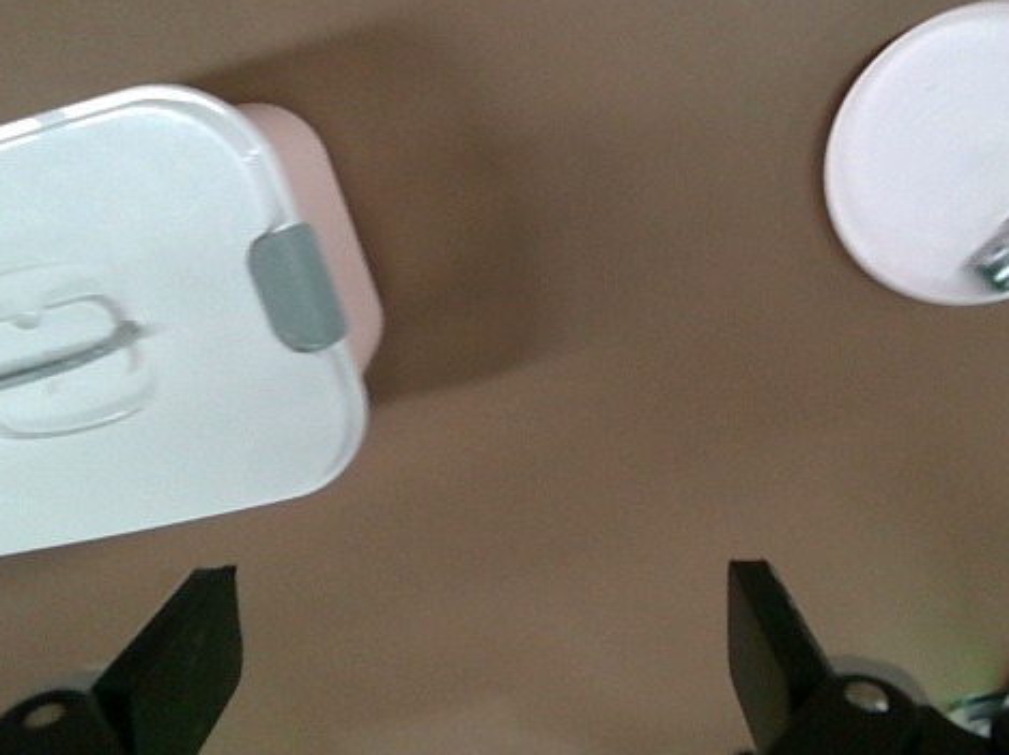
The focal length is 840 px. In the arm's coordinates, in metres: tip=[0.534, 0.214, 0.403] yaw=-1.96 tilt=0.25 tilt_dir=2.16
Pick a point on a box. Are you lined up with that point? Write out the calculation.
Box: pixel (84, 405)
Spot straight below the gripper: (601, 172)
Offset right in the image ~ -0.283 m
Offset up in the image ~ -0.106 m
Image right, in the arm's axes = (cos(yaw), sin(yaw)) = (cos(-1.96), sin(-1.96)) = (-0.379, -0.925)
Image up, in the arm's axes = (-sin(yaw), cos(yaw)) = (0.925, -0.379)
Move = offset right * image right + offset up * image up = -0.283 * (-0.379, -0.925) + (-0.106) * (0.925, -0.379) = (0.009, 0.302) m
New position = tip + move = (0.534, 0.214) + (0.009, 0.302) = (0.543, 0.516) m
Distance to move = sqrt(0.009**2 + 0.302**2) = 0.302 m
Lined up (within 0.02 m)? 0.302 >= 0.02, so no
